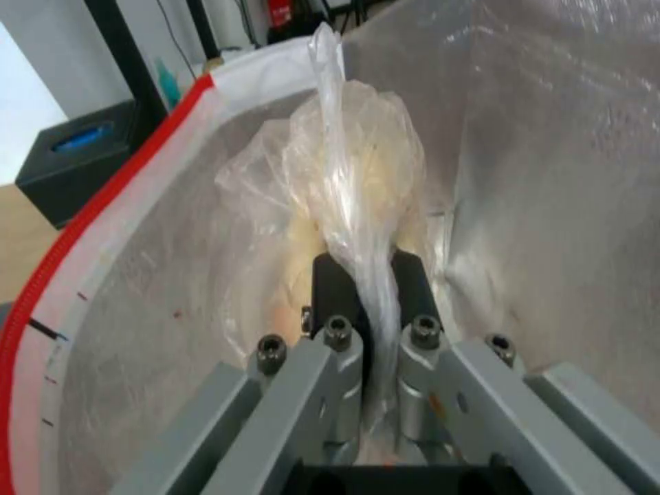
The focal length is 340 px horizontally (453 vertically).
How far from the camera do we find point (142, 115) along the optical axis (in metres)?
0.69

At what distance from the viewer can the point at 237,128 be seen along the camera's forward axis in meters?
0.24

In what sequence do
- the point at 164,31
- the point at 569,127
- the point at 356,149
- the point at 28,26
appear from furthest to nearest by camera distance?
the point at 164,31, the point at 28,26, the point at 569,127, the point at 356,149

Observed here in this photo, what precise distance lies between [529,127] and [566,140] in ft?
0.10

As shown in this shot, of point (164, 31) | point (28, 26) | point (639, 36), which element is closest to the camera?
point (639, 36)

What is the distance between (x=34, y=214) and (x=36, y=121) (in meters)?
0.15

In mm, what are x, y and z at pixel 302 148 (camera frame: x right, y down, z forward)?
(-11, -31, 138)

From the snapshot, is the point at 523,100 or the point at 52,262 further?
the point at 523,100

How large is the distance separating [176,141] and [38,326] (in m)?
0.10

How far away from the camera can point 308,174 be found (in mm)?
133

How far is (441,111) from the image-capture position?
290 millimetres

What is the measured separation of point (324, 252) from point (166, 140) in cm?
13.9

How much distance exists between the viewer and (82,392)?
18.9 cm

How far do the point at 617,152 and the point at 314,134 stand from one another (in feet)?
0.58

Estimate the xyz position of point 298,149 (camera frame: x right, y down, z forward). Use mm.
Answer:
(-13, -31, 138)

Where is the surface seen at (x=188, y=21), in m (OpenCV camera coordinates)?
(-0.530, -0.642, 1.261)

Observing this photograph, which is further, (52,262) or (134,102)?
(134,102)

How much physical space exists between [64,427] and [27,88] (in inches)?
29.30

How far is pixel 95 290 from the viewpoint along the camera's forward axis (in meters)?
0.19

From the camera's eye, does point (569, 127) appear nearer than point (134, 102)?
Yes

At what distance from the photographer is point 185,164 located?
0.714 feet

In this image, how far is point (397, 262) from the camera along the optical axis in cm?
11.9

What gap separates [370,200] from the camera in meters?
0.12
